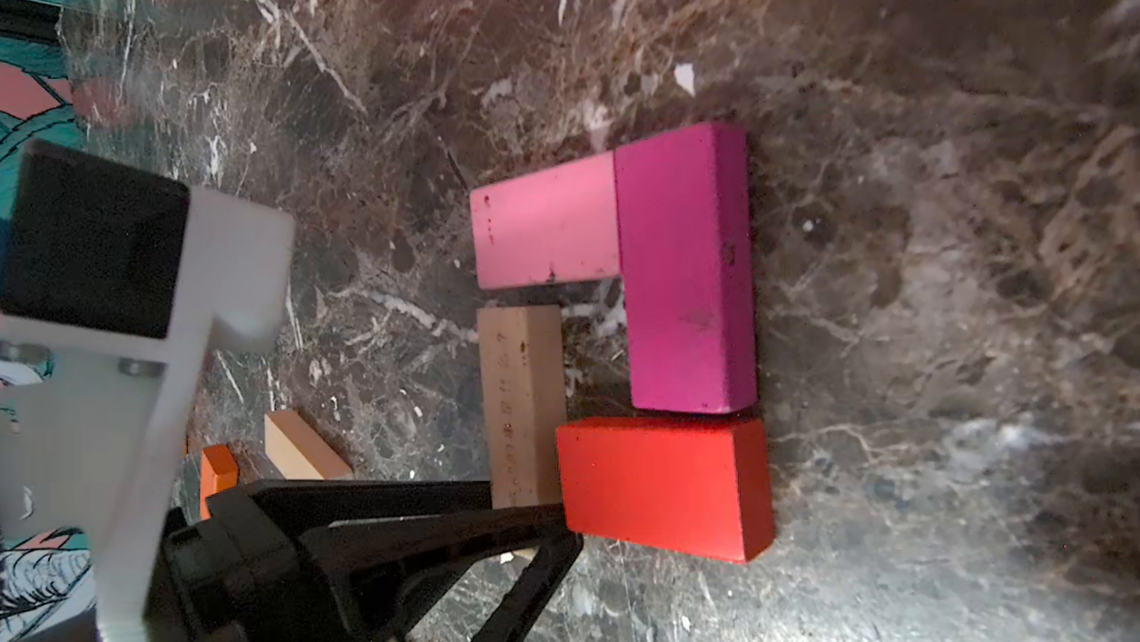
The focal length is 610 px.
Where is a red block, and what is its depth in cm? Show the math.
Position in the image: (666, 481)
Endpoints: (664, 548), (667, 418)
Size in pixels = sqrt((667 - 664)**2 + (548 - 418)**2) = 130 px
True size ~ 3.1 cm
Depth = focal length * true size / size in pixels = 610 * 3.1 / 130 = 14.5 cm
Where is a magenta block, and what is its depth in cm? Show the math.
Position in the image: (678, 171)
Endpoints: (622, 273), (751, 266)
Size in pixels = sqrt((751 - 622)**2 + (273 - 266)**2) = 129 px
True size ~ 3.1 cm
Depth = focal length * true size / size in pixels = 610 * 3.1 / 129 = 14.7 cm
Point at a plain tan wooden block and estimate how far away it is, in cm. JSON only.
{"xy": [298, 451], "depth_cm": 31.4}
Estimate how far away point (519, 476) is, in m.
0.193
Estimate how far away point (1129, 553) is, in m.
0.105
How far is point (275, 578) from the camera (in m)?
0.130
